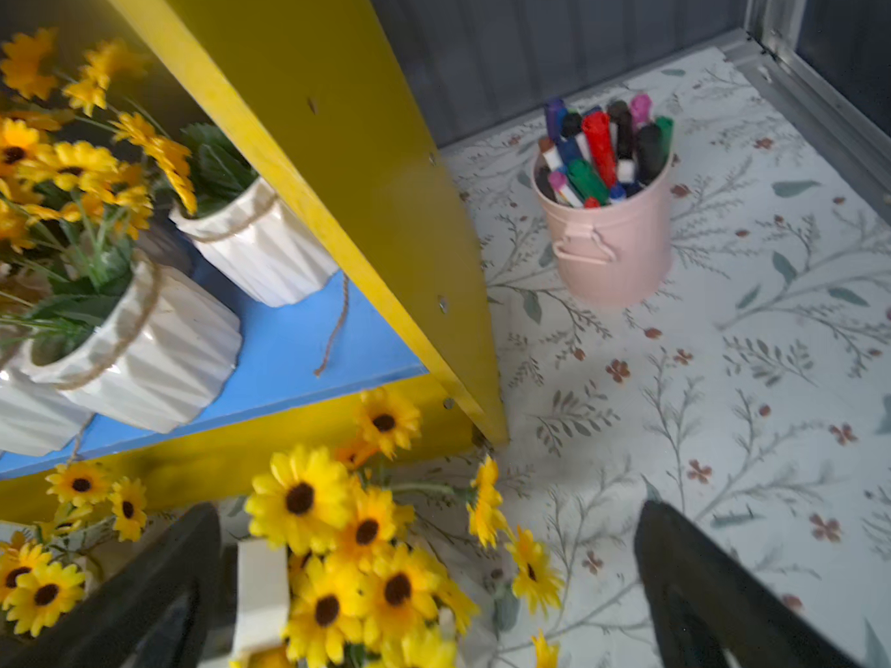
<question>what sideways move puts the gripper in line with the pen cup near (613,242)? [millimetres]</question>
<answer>About 121 millimetres to the right, I think.</answer>
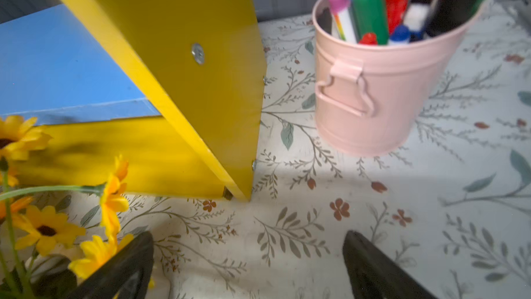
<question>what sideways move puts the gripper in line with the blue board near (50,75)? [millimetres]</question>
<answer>About 162 millimetres to the left, I think.</answer>
